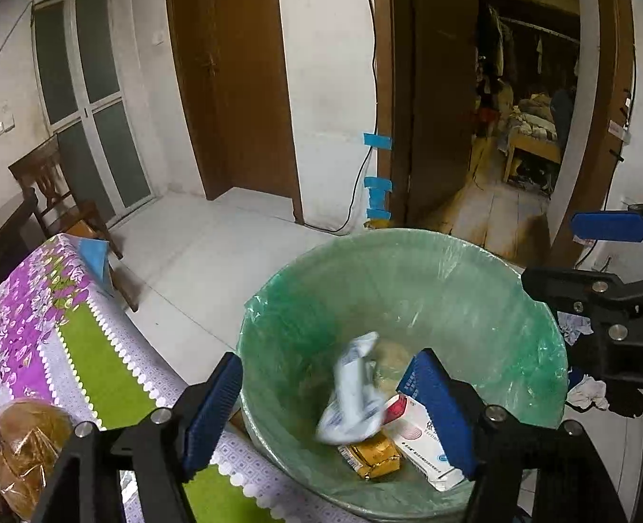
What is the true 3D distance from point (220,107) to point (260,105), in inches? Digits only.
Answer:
15.1
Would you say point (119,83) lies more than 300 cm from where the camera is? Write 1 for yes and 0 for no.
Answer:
0
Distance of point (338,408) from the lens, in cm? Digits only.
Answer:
24.8
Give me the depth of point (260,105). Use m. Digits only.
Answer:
1.530
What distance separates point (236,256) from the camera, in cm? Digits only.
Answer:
146.2
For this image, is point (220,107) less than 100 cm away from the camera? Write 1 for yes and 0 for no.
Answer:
0
